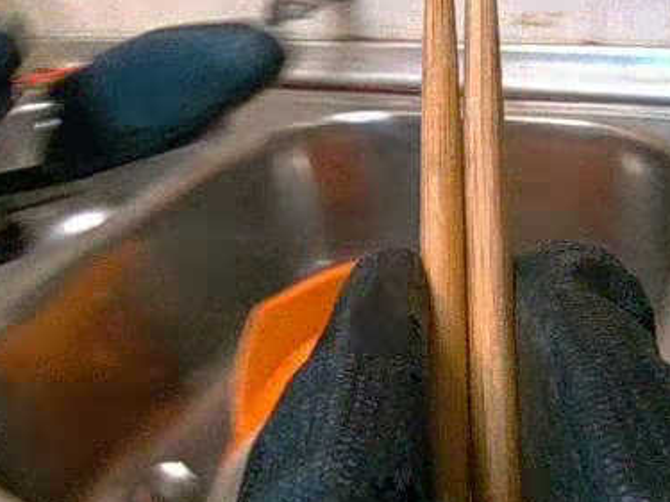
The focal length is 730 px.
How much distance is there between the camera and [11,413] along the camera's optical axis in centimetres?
42.7

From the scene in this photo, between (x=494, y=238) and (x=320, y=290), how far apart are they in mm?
410

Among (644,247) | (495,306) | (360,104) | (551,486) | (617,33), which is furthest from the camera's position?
(360,104)

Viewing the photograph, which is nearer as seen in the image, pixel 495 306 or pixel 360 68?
pixel 495 306

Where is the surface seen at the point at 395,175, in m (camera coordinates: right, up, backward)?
(0.048, 0.059, -0.565)

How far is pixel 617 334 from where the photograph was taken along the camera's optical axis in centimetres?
7.1

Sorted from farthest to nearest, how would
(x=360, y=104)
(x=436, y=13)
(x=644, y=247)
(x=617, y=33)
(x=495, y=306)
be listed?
(x=360, y=104)
(x=617, y=33)
(x=644, y=247)
(x=436, y=13)
(x=495, y=306)

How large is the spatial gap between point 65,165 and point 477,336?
115mm

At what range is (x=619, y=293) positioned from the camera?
83 mm

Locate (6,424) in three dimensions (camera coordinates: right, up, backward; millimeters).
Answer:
(-179, -94, -420)

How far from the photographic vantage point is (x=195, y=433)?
20.28 inches

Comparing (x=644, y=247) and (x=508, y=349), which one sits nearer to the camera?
(x=508, y=349)

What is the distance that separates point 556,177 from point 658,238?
91 millimetres

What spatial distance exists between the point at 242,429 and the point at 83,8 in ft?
1.947

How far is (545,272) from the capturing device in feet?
0.278

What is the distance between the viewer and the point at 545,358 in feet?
0.237

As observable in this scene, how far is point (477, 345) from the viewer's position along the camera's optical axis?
84 mm

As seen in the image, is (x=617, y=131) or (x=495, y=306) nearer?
(x=495, y=306)

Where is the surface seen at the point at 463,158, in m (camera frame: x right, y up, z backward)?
(0.019, 0.014, -0.106)

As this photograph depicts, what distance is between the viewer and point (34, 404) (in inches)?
17.47

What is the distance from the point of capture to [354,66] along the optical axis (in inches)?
24.67

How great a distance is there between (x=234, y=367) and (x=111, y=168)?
0.395 m
